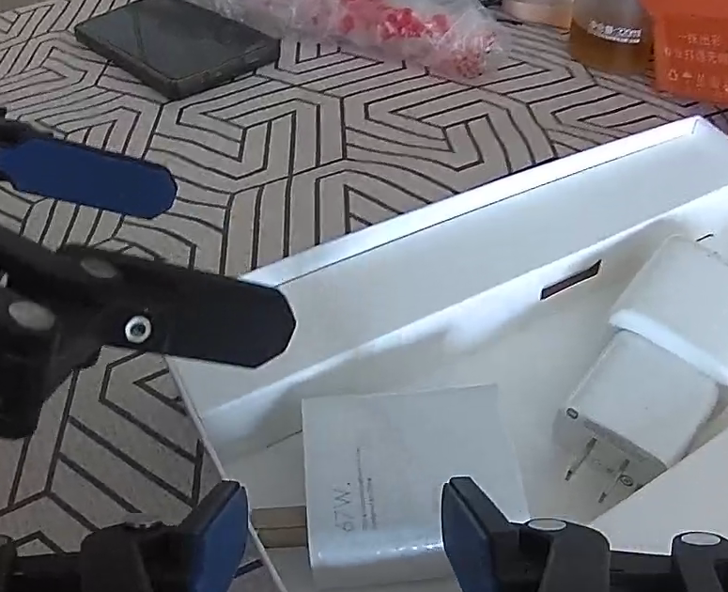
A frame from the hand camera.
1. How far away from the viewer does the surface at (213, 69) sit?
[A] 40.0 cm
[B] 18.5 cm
A
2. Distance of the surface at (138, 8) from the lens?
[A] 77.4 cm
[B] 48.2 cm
B
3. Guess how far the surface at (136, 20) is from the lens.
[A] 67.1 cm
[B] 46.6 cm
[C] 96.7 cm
B
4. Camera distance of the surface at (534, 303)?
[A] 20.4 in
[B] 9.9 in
B
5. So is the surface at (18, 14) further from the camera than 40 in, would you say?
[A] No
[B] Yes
A
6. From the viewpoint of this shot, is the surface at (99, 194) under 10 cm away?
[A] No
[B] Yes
A
